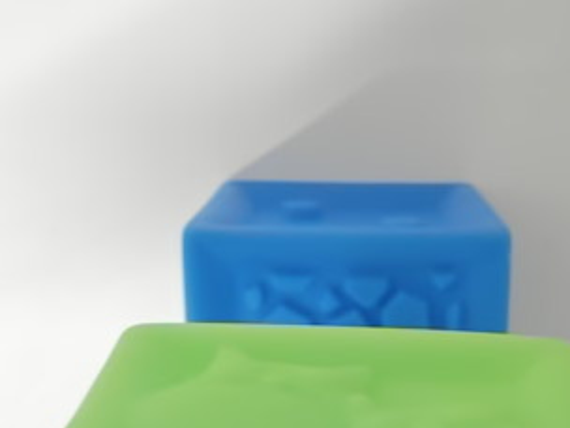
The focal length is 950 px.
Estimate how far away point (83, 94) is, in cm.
19.5
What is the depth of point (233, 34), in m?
0.192
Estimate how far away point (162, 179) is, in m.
0.200
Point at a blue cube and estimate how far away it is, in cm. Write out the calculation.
Location: (276, 252)
Opposite edges: (184, 252), (508, 258)
Apparent size = √((508 - 184)² + (258 - 252)²) = 324 px
Physical size ≈ 5.2 cm
Depth = focal length × physical size / apparent size = 950 × 5.2 / 324 = 15.2 cm
